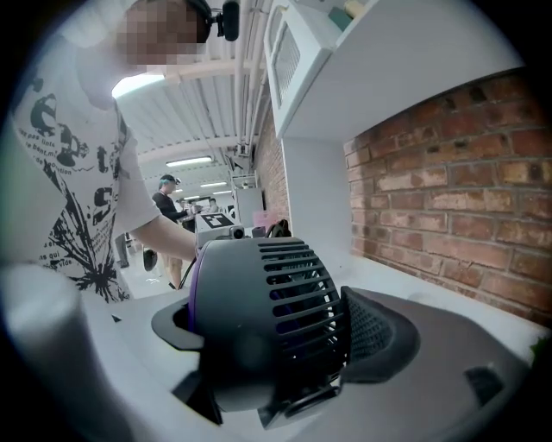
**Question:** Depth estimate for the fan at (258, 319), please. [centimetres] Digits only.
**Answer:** 6.3

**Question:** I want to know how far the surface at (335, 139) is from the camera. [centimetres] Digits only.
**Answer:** 40.6

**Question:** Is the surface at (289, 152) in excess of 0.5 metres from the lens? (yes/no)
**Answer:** No.

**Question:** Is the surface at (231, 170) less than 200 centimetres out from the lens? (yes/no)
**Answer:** No.

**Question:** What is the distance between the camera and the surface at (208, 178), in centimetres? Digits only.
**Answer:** 395.0

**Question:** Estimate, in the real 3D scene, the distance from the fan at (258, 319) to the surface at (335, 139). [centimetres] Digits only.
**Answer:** 54.0

